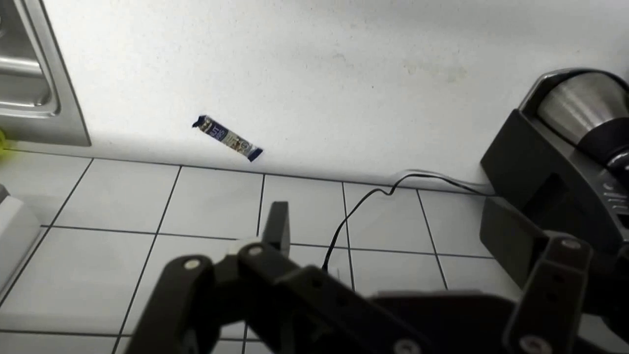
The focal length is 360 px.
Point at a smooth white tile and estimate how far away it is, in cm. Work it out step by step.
Position in the image: (211, 203)
Edge pixels: (170, 199), (259, 207)
Span in the image = sqrt((259 - 170)^2 + (207 - 199)^2) = 89 px
Actual span ≈ 19.8 cm
Depth = focal length * actual span / span in the image = 360 * 19.8 / 89 = 80.1 cm
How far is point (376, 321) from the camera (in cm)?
7.6
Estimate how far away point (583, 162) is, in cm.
63.7
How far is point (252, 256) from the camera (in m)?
0.11
